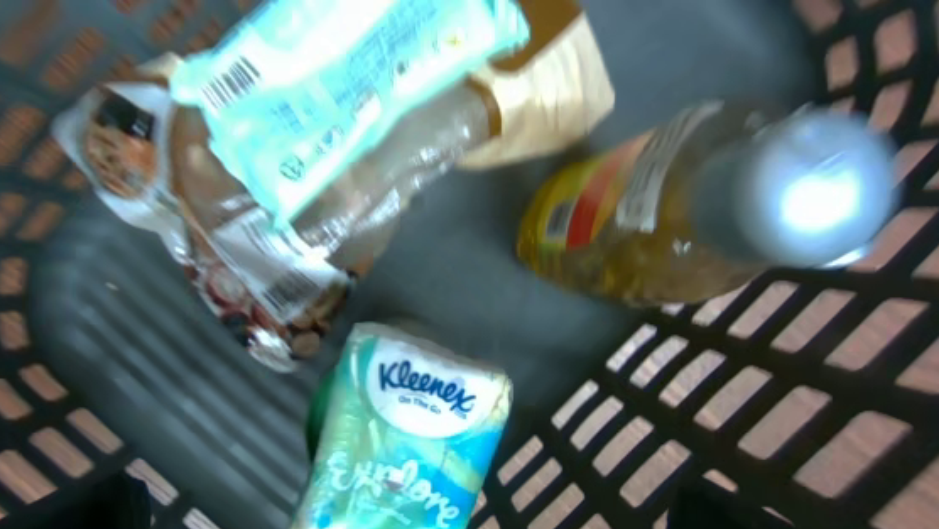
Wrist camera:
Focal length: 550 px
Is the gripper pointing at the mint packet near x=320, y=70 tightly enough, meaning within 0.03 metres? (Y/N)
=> N
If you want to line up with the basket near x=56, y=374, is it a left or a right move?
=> I'd say left.
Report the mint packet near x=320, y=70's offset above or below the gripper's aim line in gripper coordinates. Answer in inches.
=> The gripper should go 2.4 inches up.
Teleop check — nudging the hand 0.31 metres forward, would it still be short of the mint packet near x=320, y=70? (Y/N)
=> N
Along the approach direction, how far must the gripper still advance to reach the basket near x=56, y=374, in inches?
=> The basket near x=56, y=374: 5.7 inches.
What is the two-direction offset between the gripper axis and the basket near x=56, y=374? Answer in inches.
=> Go 6.4 inches left and 2.8 inches down.
